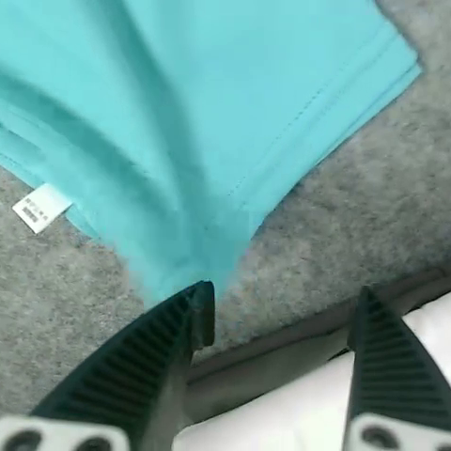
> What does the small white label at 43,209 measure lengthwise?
21 mm
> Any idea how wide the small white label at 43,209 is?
15 mm
